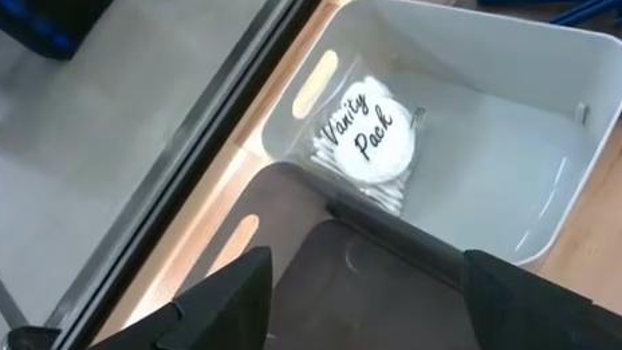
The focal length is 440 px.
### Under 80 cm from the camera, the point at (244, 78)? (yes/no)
yes

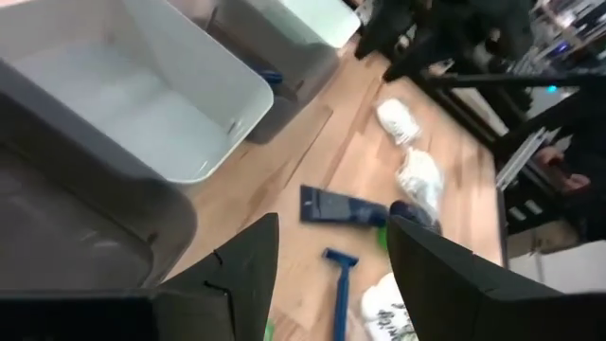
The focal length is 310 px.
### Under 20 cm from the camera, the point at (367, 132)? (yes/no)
no

